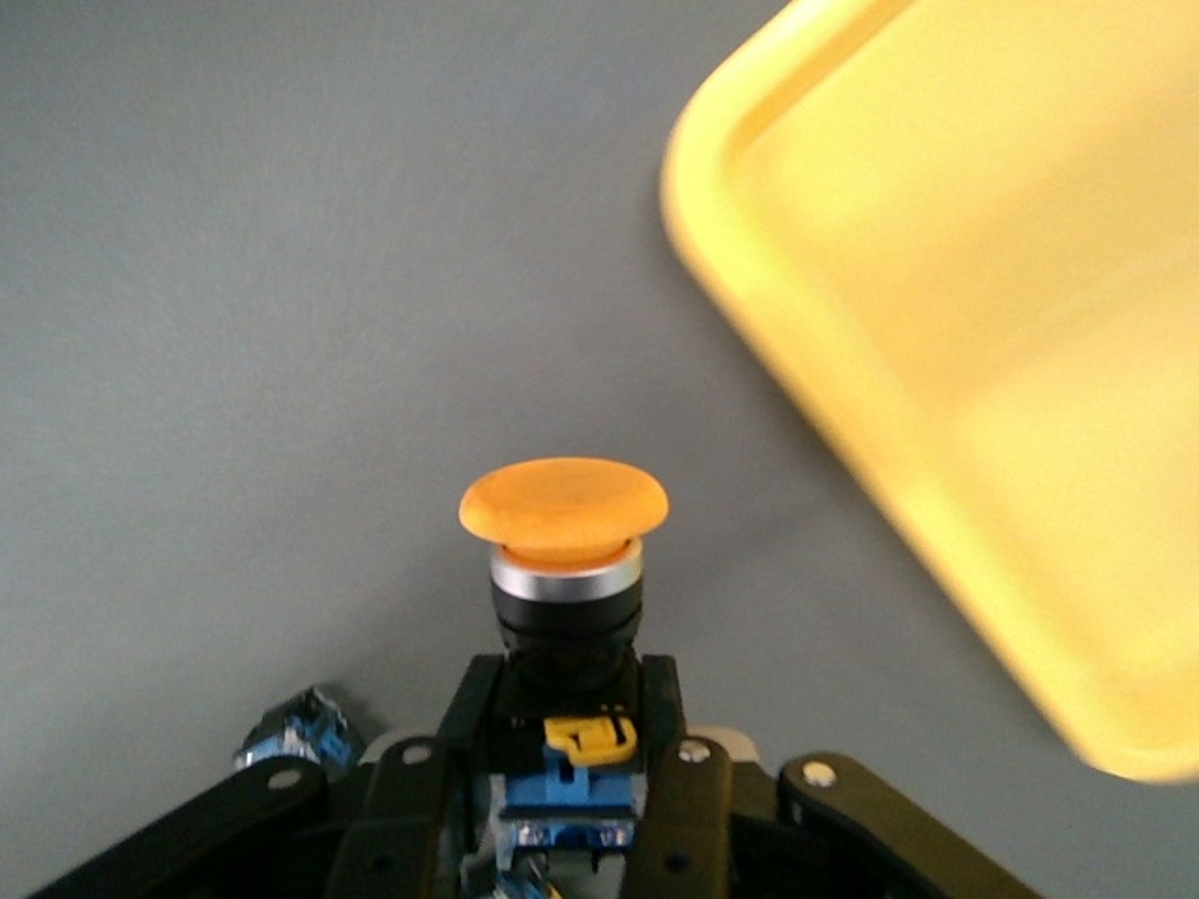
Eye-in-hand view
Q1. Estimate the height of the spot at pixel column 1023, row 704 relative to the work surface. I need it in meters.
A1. ~0.000 m

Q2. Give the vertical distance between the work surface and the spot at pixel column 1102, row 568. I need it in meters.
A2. ~0.000 m

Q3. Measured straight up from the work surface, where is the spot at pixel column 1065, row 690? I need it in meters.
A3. ~0.027 m

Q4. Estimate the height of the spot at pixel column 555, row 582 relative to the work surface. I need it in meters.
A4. ~0.147 m

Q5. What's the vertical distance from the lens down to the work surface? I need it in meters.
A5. ~0.251 m

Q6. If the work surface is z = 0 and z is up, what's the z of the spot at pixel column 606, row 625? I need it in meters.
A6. ~0.146 m

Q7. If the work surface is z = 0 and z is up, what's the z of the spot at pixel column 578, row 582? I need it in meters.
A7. ~0.147 m

